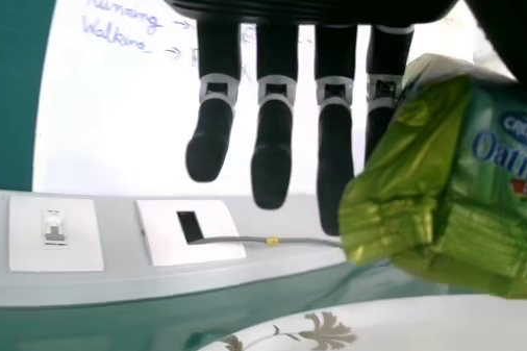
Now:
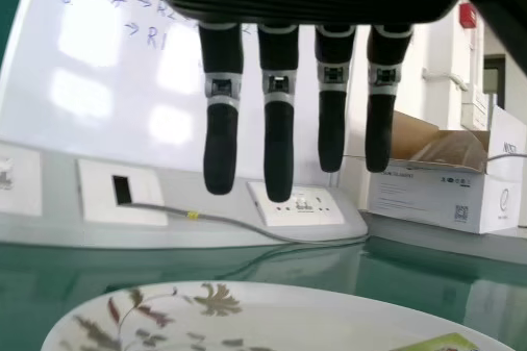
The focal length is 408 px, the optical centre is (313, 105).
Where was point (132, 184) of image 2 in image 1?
[200, 219]
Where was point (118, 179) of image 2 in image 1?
[184, 215]
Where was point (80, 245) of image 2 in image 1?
[153, 294]
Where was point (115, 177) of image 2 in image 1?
[180, 214]
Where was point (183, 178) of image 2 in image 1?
[253, 204]
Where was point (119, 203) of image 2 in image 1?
[189, 241]
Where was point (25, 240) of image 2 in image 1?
[90, 297]
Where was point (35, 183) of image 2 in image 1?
[93, 233]
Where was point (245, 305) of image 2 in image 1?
[358, 331]
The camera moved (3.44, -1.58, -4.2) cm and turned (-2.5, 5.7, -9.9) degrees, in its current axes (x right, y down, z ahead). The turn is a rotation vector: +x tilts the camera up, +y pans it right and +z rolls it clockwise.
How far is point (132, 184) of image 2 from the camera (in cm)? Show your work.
In image 1: (200, 219)
Lens distortion: too large to triangulate
Depth ≈ 44.4 cm
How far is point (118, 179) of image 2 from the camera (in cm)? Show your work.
In image 1: (184, 215)
Lens distortion: too large to triangulate
Depth ≈ 43.3 cm
